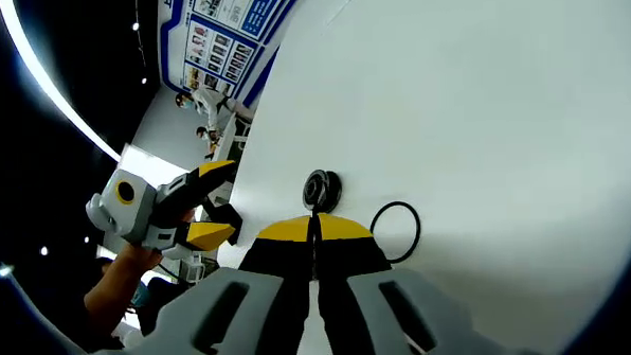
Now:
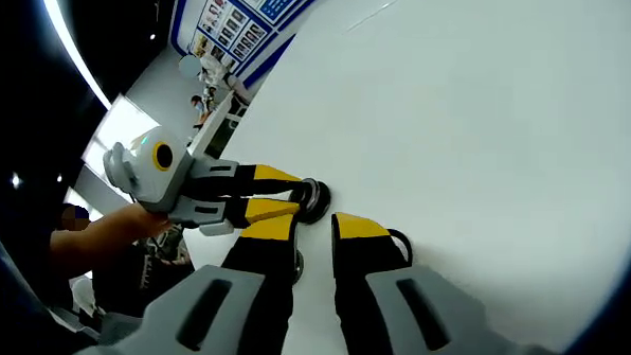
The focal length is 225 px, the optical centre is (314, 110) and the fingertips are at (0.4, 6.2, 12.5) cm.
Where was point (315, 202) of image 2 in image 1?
[325, 193]
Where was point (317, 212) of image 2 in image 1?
[329, 203]
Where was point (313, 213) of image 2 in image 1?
[326, 205]
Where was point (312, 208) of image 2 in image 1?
[324, 199]
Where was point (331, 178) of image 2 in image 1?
[341, 167]
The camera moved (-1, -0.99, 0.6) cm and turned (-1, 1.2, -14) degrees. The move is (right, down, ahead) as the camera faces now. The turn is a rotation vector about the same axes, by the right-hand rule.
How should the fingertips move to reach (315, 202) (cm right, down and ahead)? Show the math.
In image 1: (325, 193)
Lens distortion: too large to triangulate
Estimated depth ≈ 18.4 cm
Right of the camera ≈ 0.0 cm
Down from the camera ≈ 8.0 cm
Offset = (right, down, depth) - fingertips = (0.0, 8.0, 18.4) - (0.4, 6.2, 12.5) = (-0.4, 1.8, 5.9) cm
Would the fingertips close on that exact spot? no
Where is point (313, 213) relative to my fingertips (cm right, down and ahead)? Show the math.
In image 1: (326, 205)
Lens distortion: too large to triangulate
Estimated depth ≈ 18.4 cm
Right of the camera ≈ -0.1 cm
Down from the camera ≈ 9.1 cm
Offset = (right, down, depth) - fingertips = (-0.1, 9.1, 18.4) - (0.4, 6.2, 12.5) = (-0.5, 2.9, 5.9) cm
Would the fingertips close on that exact spot? no
